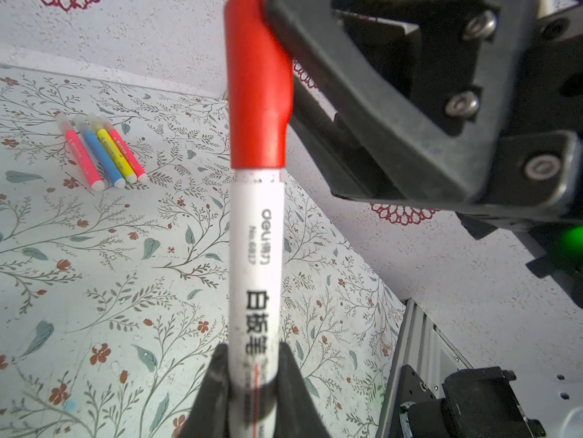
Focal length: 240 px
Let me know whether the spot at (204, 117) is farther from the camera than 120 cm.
nope
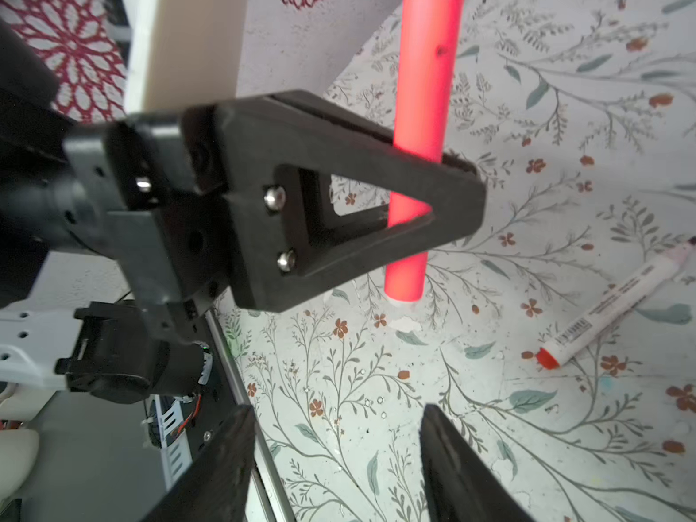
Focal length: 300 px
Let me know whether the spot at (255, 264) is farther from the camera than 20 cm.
nope
